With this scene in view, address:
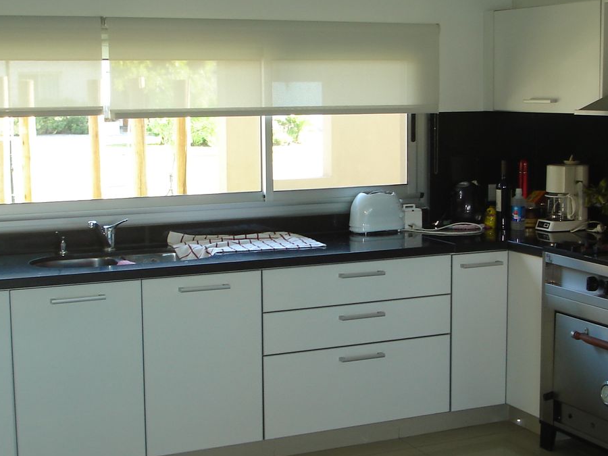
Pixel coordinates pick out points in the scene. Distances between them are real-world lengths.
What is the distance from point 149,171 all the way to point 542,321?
1886mm

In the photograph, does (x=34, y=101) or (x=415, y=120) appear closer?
(x=34, y=101)

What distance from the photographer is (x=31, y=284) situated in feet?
11.5

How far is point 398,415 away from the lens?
164 inches

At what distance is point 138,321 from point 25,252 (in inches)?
28.1

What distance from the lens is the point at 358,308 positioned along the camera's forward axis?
4.03 metres

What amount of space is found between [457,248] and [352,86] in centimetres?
92

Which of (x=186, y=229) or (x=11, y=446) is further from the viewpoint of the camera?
(x=186, y=229)

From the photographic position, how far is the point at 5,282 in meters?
3.48

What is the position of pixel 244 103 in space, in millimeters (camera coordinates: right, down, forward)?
(-271, -566, 4206)

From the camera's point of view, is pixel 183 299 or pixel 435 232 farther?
pixel 435 232

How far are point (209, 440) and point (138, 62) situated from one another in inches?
64.3

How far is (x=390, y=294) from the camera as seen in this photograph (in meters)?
4.09

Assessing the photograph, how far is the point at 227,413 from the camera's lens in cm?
385

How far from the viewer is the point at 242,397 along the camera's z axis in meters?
3.87

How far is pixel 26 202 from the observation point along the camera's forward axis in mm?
4056

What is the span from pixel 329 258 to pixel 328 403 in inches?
25.0

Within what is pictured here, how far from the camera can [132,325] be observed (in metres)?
3.67

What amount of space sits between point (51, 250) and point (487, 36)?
7.82 ft

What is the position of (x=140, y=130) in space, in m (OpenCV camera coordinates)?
(-0.74, -0.45, 4.23)

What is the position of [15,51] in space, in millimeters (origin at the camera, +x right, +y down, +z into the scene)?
(-1196, -730, 3843)
